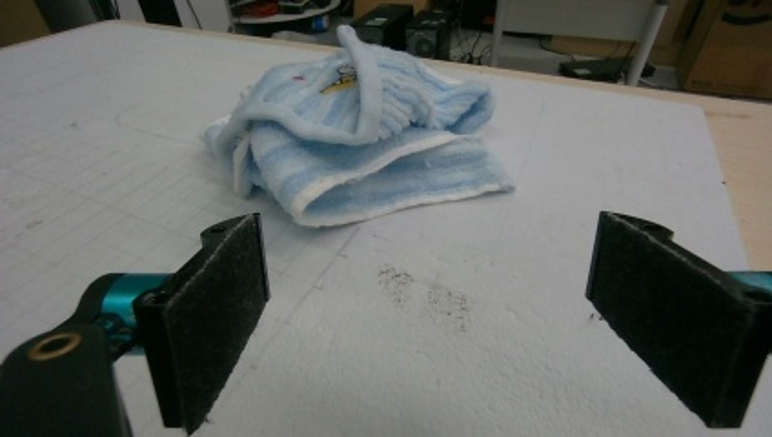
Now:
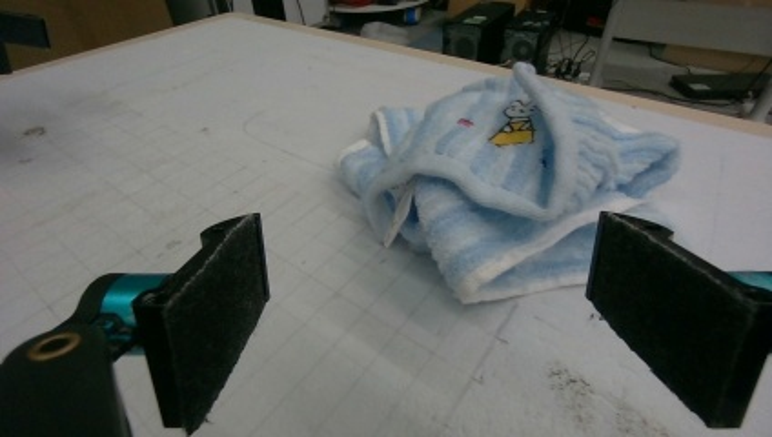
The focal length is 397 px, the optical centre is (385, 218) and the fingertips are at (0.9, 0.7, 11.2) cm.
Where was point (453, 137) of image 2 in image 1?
[282, 89]
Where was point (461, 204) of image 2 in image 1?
[289, 142]
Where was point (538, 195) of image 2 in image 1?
[352, 126]
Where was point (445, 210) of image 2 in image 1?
[274, 147]
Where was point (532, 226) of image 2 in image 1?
[359, 158]
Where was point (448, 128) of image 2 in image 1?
[279, 83]
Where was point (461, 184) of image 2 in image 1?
[284, 123]
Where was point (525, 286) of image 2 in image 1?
[365, 212]
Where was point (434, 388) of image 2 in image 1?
[280, 297]
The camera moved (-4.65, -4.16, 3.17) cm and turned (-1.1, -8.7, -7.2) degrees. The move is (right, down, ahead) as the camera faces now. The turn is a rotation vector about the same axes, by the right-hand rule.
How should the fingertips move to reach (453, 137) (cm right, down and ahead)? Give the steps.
Match in image 1: (282, 89)
Lens distortion: small
Corrected for the turn = (282, 89) rotated by (1.1, 8.7, 7.2) degrees = (361, 76)
Disparity in x = 361 - 453 = -92 px
Pixels from centre = 361 - 385 = -24 px
Depth = (focal length · move right - pixels from centre · move ahead) / disparity = (397 · (-4.65) - (-24) · 3.17) / (-92) = (-1846.05 - (-76.08)) / (-92) = -1769.97 / (-92) = 19.2 cm
Right of the camera = (x - centre x) · depth / focal length = (453 - 385) · 19.2 / 397 = 3.3 cm
Down from the camera = (y - centre y) · depth / focal length = (137 - 218) · 19.2 / 397 = -3.9 cm
Offset = (right, down, depth) - fingertips = (3.3, -3.9, 19.2) - (0.9, 0.7, 11.2) = (2.4, -4.6, 8.0) cm
Between the fingers? no
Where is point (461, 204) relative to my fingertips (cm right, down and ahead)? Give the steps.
Match in image 1: (289, 142)
Lens distortion: small
Corrected for the turn = (289, 142) rotated by (1.1, 8.7, 7.2) degrees = (361, 128)
Disparity in x = 361 - 461 = -100 px
Pixels from centre = 361 - 385 = -24 px
Depth = (focal length · move right - pixels from centre · move ahead) / disparity = (397 · (-4.65) - (-24) · 3.17) / (-100) = (-1846.05 - (-76.08)) / (-100) = -1769.97 / (-100) = 17.7 cm
Right of the camera = (x - centre x) · depth / focal length = (461 - 385) · 17.7 / 397 = 3.4 cm
Down from the camera = (y - centre y) · depth / focal length = (204 - 218) · 17.7 / 397 = -0.6 cm
Offset = (right, down, depth) - fingertips = (3.4, -0.6, 17.7) - (0.9, 0.7, 11.2) = (2.5, -1.3, 6.5) cm
Between the fingers? no
